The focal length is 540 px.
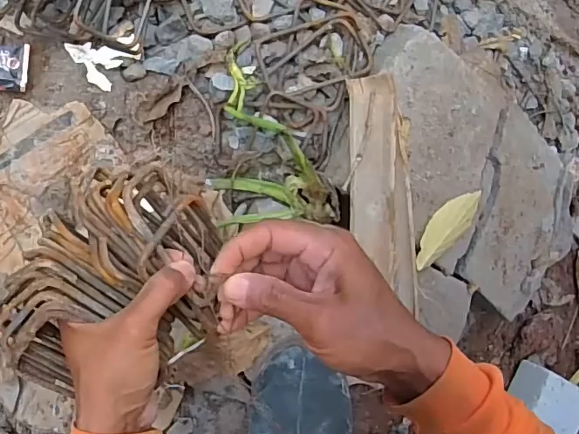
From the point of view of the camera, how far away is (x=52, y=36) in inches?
19.90

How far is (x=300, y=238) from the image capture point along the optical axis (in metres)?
0.33

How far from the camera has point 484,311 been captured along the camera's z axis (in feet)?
2.32

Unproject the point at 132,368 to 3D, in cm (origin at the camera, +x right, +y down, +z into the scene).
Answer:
(-9.2, 9.3, 30.7)

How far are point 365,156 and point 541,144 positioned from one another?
276 millimetres

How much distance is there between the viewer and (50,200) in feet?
1.67

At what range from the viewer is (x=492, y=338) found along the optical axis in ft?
2.41

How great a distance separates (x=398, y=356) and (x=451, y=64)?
0.36m

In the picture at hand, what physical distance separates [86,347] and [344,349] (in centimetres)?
15.7

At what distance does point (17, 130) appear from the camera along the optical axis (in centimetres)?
49.5

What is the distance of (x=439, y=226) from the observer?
562mm

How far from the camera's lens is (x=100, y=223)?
0.34 m

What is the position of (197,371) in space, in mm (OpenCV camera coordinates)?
(-88, 157, 528)

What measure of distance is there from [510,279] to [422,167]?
0.20 m

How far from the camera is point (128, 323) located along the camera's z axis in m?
0.31

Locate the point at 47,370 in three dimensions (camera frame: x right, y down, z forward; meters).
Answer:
(-0.169, 0.113, 0.347)
